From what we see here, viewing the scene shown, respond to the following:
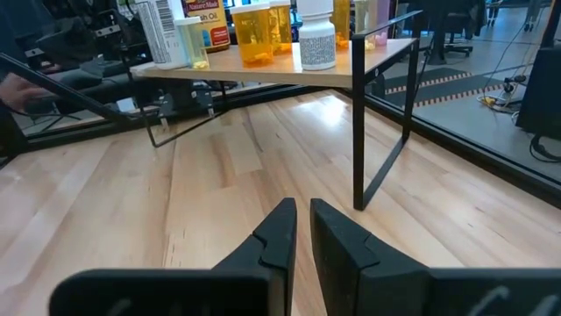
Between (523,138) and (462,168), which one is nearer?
(462,168)

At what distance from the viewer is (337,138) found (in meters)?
0.479

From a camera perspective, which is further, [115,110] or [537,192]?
[115,110]

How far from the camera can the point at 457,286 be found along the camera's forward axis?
0.114 feet

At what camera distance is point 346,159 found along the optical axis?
41.4cm

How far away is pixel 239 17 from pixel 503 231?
13.54 inches

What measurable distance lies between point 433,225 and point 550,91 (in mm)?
2225

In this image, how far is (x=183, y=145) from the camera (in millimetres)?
531

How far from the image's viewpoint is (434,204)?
12.16 inches

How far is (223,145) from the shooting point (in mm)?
509

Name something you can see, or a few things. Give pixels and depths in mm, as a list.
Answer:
- shelf (262, 74): 318 mm

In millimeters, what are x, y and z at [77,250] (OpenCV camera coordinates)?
(-224, 103, 313)

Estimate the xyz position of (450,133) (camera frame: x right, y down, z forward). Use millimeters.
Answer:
(248, -35, 405)

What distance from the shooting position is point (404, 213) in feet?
0.990

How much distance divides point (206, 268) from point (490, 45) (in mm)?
5419

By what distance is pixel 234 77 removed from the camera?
34.7cm

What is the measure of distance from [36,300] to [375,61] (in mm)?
395

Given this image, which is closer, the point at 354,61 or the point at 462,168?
the point at 354,61
